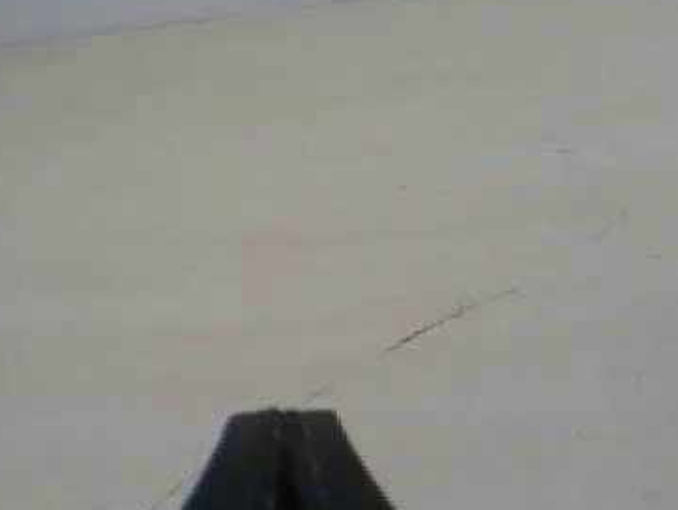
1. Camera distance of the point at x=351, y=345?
0.38 metres.
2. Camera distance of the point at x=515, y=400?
0.34 metres.
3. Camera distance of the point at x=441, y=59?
0.57 metres.
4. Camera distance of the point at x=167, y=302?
0.41 metres.
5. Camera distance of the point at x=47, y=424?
0.36 metres.
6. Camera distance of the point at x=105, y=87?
0.60 metres.
